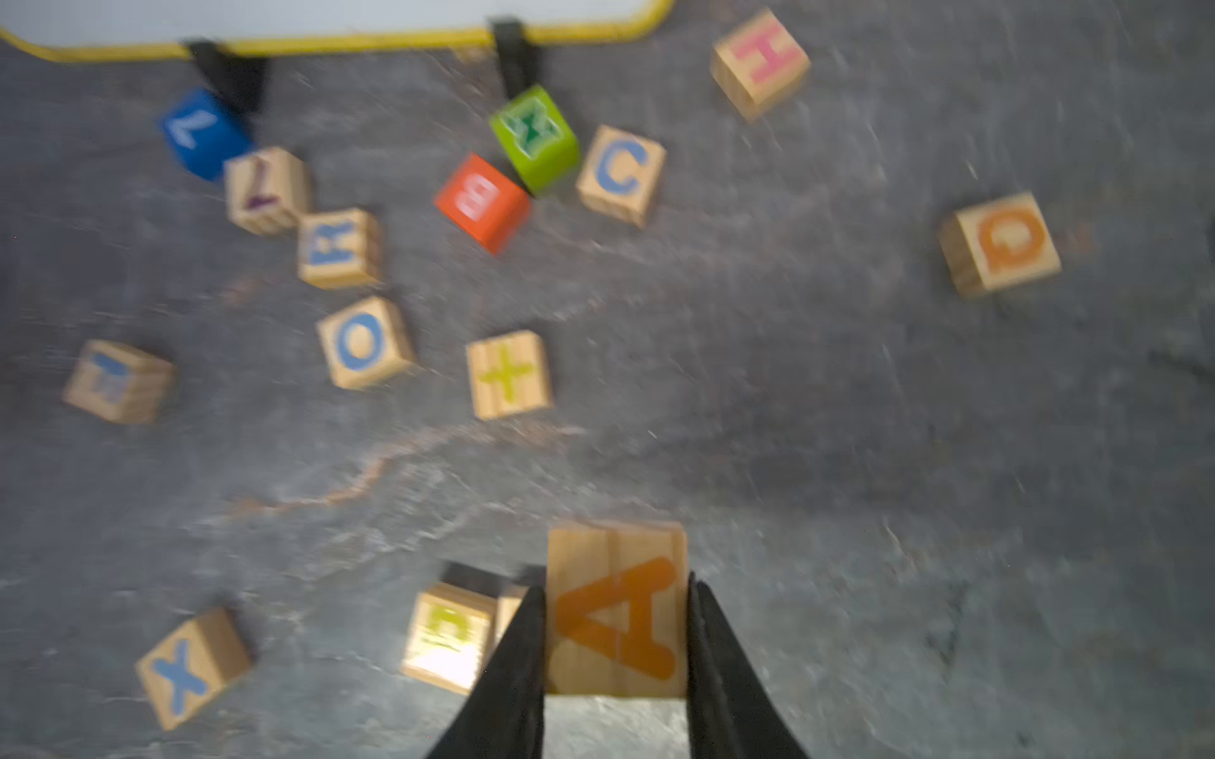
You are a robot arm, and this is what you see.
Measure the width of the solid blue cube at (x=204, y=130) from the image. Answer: 0.033 meters.
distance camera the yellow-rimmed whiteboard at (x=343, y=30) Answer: 0.204 meters.
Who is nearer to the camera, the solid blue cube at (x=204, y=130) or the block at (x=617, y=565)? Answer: The block.
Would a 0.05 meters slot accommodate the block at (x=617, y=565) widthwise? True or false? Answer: True.
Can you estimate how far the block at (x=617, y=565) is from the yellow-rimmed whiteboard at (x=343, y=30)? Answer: 0.258 meters.
